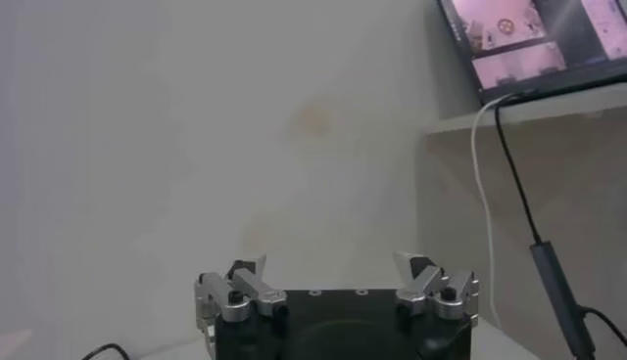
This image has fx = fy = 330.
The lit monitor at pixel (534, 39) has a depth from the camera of 554 mm.
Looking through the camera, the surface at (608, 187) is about 679 mm away.
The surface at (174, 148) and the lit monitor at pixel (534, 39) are 635 mm apart.
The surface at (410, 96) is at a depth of 605 mm.
